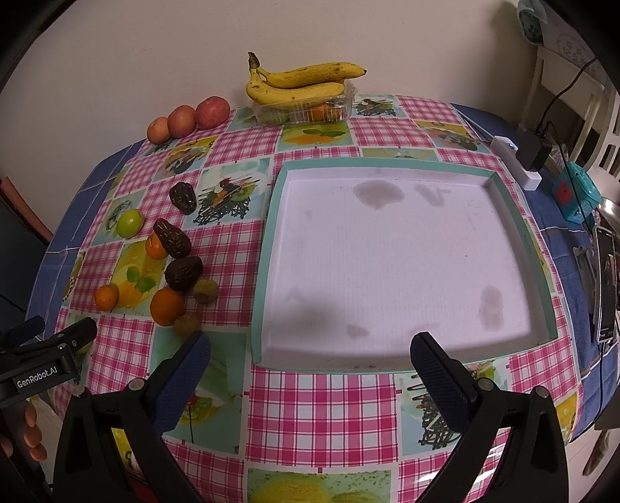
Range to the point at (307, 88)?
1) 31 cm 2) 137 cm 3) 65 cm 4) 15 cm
1)
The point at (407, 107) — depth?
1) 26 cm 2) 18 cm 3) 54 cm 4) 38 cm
4)
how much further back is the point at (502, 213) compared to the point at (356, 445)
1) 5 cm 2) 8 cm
2)
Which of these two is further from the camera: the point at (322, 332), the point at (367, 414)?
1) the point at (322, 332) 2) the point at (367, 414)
1)
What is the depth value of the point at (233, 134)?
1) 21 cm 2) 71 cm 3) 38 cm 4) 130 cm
3)
